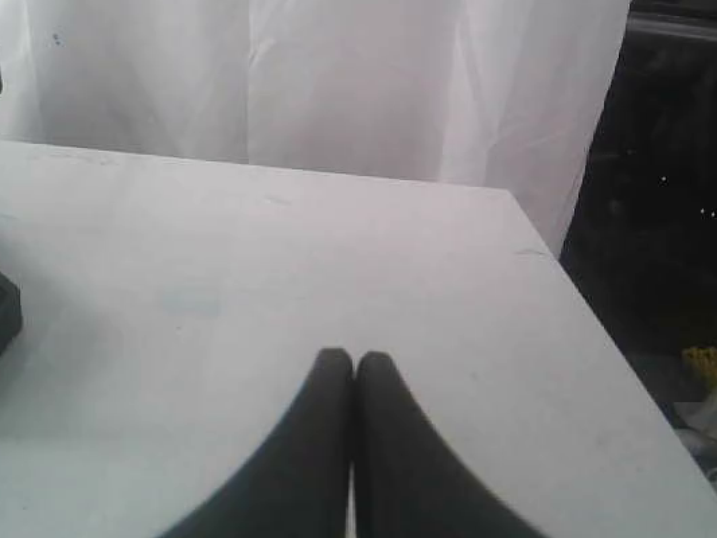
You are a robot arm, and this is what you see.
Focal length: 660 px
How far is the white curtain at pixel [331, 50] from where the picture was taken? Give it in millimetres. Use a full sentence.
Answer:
The distance between the lens and the white curtain at pixel [331, 50] is 707 mm.
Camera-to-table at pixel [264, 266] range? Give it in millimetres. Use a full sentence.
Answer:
The table at pixel [264, 266] has a depth from the camera of 543 mm.
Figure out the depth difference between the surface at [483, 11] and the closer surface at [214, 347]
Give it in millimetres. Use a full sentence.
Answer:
The distance from the camera to the surface at [483, 11] minus the distance to the surface at [214, 347] comes out to 248 mm.
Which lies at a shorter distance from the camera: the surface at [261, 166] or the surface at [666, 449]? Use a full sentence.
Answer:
Looking at the surface at [261, 166] and the surface at [666, 449], what sits nearer the lens is the surface at [666, 449].
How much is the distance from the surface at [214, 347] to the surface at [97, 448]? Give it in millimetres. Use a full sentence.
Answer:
The real-world distance between the surface at [214, 347] and the surface at [97, 448] is approximately 103 mm.
